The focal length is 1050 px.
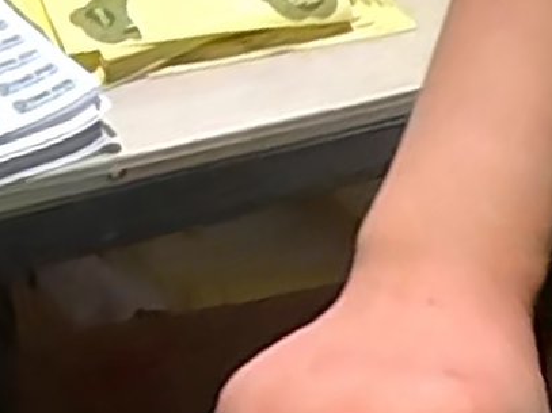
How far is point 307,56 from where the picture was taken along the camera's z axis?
66.9cm

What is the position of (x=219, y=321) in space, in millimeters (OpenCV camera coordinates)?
(-45, 91, 846)

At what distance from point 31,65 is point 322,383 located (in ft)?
1.229

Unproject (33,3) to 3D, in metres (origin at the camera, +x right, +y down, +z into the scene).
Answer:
(-0.158, -0.132, 0.674)

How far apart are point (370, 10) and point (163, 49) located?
0.156 metres

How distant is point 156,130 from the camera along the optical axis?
1.930ft

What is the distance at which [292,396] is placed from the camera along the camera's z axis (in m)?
0.273

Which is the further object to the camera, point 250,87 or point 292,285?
point 292,285

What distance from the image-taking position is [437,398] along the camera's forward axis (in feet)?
0.853

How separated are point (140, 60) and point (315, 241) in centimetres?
38.4

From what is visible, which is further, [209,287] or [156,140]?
[209,287]

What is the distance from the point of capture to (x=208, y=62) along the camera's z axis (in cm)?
64.9

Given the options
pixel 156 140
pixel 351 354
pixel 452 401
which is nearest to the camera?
pixel 452 401

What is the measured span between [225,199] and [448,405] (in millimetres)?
387

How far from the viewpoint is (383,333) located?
29.4 centimetres

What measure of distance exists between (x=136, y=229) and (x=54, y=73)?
103 mm

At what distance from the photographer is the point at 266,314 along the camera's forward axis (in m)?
0.859

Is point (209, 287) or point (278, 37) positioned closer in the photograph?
point (278, 37)

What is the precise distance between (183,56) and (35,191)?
13.4cm

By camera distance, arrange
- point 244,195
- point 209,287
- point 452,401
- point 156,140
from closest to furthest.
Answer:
point 452,401
point 156,140
point 244,195
point 209,287

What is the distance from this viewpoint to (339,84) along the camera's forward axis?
64.4 cm

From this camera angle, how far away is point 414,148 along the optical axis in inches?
14.08

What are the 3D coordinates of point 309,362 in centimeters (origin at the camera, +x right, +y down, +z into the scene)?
(0.9, 4.1, 28.6)
